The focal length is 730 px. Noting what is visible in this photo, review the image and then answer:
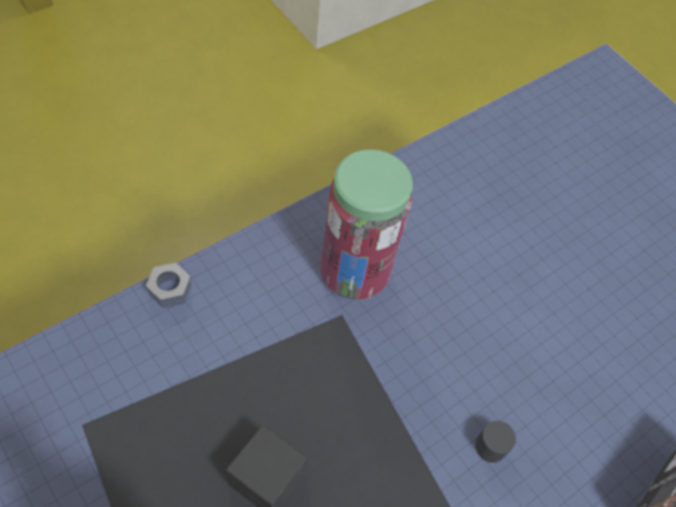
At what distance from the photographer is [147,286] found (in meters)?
0.620

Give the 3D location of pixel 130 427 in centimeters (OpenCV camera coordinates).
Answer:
(-16.2, 13.6, 57.3)

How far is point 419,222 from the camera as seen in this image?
2.298 ft

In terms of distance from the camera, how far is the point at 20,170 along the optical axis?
5.138ft

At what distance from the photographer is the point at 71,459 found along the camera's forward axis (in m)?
0.557

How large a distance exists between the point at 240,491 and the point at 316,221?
0.854ft

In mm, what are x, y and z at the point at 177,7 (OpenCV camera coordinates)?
(-407, -626, 1873)

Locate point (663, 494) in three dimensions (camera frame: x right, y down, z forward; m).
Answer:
(0.240, 0.178, 0.528)

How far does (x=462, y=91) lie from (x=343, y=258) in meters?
1.314

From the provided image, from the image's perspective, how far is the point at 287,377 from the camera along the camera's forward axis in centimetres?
60.5

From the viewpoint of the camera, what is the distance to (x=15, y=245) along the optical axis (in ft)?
4.822

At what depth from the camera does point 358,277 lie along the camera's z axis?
24.03 inches

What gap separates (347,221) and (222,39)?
1.405 meters

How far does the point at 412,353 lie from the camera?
627 mm

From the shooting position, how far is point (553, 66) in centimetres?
188.3

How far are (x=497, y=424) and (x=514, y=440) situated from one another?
0.018m
